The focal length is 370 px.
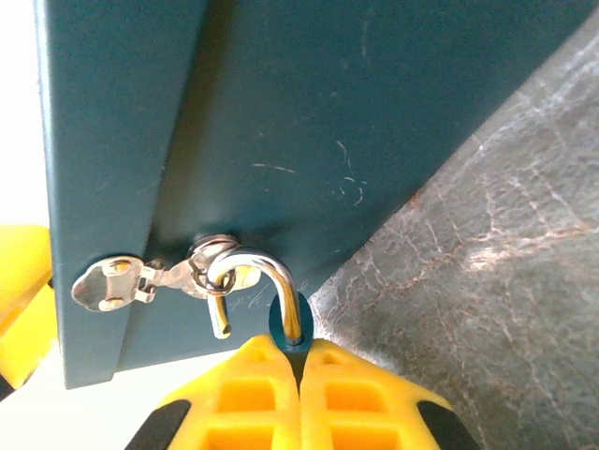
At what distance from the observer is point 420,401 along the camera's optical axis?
0.210 feet

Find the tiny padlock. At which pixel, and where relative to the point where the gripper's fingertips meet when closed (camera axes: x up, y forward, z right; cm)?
(271, 274), offset (2.4, -1.3, -0.7)

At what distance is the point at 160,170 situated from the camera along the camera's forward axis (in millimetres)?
58

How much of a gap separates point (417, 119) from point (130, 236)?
58 millimetres

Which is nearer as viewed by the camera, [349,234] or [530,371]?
[530,371]

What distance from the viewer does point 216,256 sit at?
0.266ft

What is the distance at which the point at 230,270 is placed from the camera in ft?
0.270

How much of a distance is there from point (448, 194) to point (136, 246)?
0.067 metres

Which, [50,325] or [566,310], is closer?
[566,310]

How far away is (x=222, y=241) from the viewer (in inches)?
3.14

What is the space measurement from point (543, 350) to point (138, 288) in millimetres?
81

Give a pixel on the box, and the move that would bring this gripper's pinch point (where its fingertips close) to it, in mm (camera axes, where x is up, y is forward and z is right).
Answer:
[281,113], offset (52, -35, -4)

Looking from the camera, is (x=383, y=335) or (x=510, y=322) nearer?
(x=510, y=322)

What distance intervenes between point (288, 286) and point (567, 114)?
2.43 inches

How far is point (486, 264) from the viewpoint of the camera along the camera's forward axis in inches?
2.90

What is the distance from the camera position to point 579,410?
0.060 m

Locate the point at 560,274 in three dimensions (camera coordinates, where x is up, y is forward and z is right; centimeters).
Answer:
(-0.9, 6.2, 4.4)

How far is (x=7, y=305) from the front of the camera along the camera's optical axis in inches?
3.98

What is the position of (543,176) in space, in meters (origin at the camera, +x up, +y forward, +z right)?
(0.008, 0.065, 0.043)
